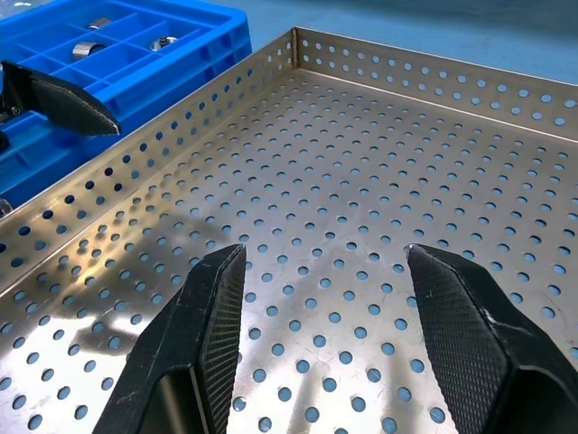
depth at the surface at [560, 268] = 199 millimeters
the surface at [566, 136] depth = 266 millimeters
the surface at [238, 46] behind the surface at [135, 359] (depth) = 265 millimeters
